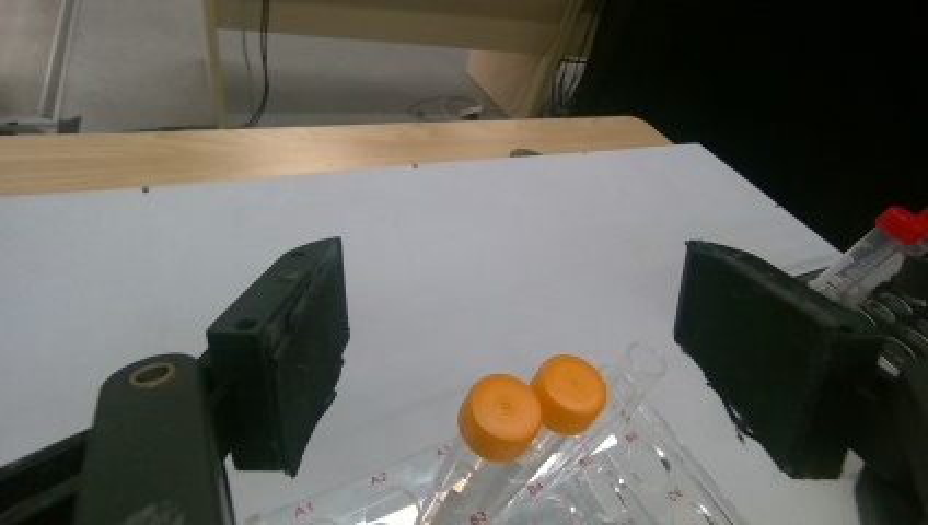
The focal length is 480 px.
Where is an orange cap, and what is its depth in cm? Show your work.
Position in the image: (500, 410)
Endpoints: (480, 456), (518, 381)
Size in the image = sqrt((518 - 480)**2 + (456 - 381)**2) = 84 px
True size ~ 2.2 cm
Depth = focal length * true size / size in the image = 480 * 2.2 / 84 = 12.6 cm
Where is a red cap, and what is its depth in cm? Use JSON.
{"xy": [900, 224], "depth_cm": 25.4}
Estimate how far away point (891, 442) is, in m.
0.061
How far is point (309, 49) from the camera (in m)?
2.175
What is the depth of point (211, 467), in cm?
4.7
